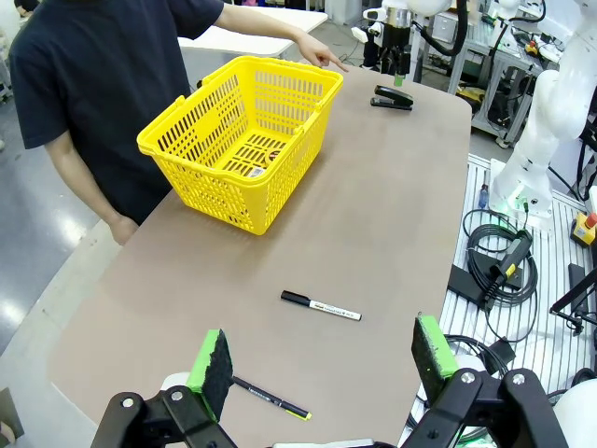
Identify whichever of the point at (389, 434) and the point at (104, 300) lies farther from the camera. point at (104, 300)
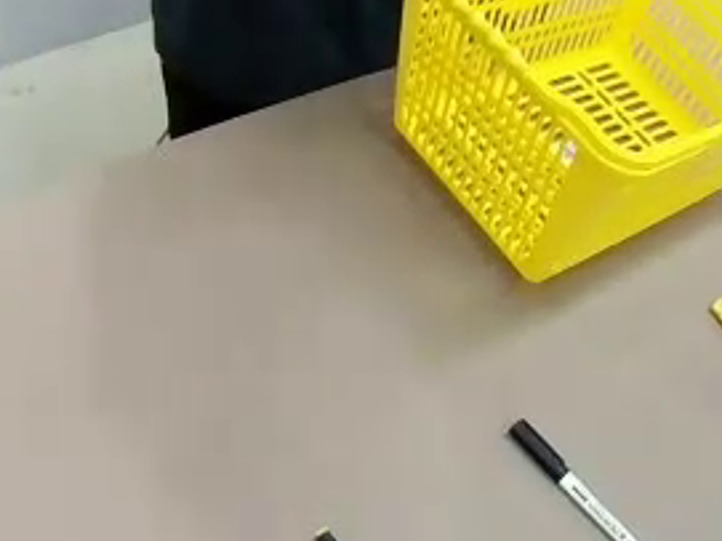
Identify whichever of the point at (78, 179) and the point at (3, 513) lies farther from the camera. point at (78, 179)
